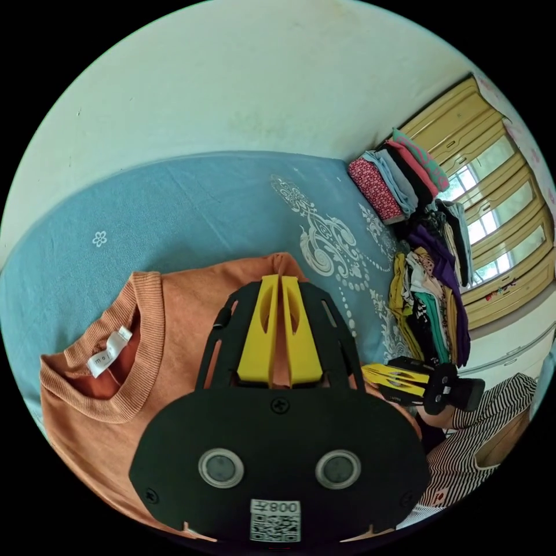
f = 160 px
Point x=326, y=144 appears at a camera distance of 22 inches.
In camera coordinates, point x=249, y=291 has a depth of 4 inches.
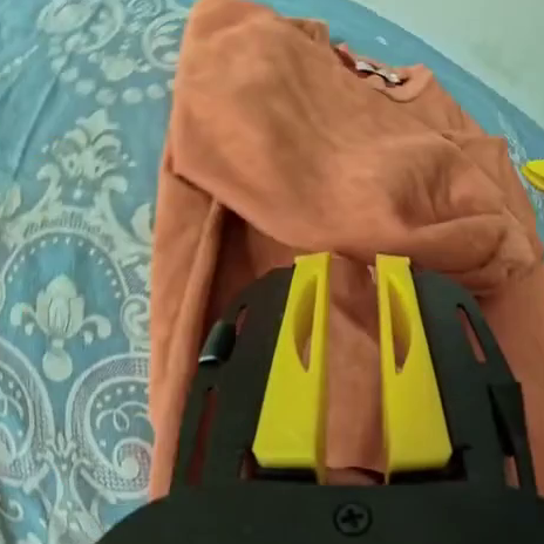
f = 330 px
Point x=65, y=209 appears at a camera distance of 9 inches.
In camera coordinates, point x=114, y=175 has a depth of 9 inches.
